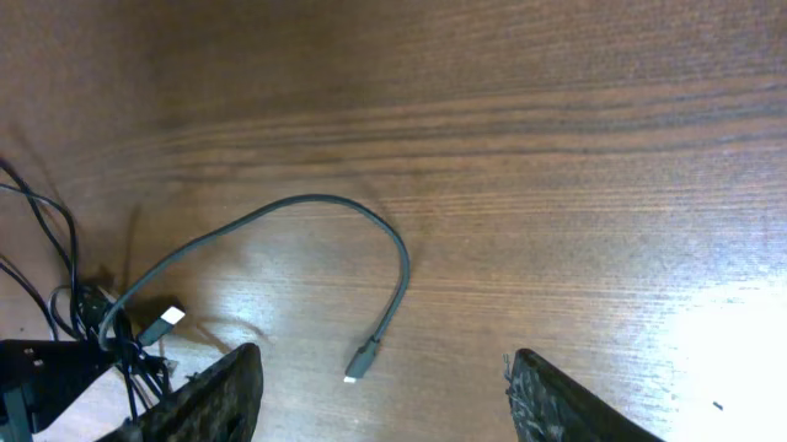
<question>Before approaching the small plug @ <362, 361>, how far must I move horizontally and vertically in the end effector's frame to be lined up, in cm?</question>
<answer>Left 1.9 centimetres, down 12.3 centimetres</answer>
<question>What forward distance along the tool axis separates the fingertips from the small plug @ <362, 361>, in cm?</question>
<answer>Approximately 12.8 centimetres</answer>
